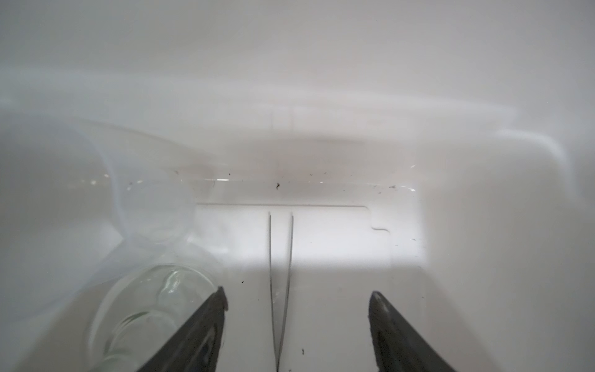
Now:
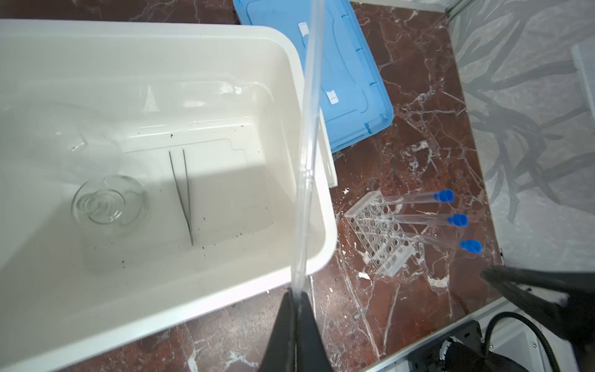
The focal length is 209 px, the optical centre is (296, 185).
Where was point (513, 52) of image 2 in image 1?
out of view
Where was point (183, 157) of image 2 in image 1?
[290, 228]
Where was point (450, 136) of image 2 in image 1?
out of view
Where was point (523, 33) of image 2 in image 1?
out of view
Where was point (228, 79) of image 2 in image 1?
[486, 120]
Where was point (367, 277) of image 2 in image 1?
out of view
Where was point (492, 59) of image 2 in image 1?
out of view
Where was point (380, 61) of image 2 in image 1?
out of view
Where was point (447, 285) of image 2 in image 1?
out of view
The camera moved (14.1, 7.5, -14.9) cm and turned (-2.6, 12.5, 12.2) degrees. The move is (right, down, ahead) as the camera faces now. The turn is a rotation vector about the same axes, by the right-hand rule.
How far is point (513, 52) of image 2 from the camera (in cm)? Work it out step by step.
Same point in image 1: out of view, so can't triangulate
Depth by eye ≈ 50.9 cm
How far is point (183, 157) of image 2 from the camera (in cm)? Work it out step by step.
Same point in image 1: (290, 228)
Lens distortion: small
Without the rotation = (290, 228) rotated by (2.6, -12.5, -12.2) degrees = (252, 224)
Parallax in x = 252 - 183 = 69 px
Pixels from centre = 252 - 296 = -44 px
Depth = (focal length · move right - pixels from centre · move ahead) / parallax = (209 · 14.1 - (-44) · (-14.9)) / 69 = (2946.9 - 655.6) / 69 = 2291.3 / 69 = 33.2 cm
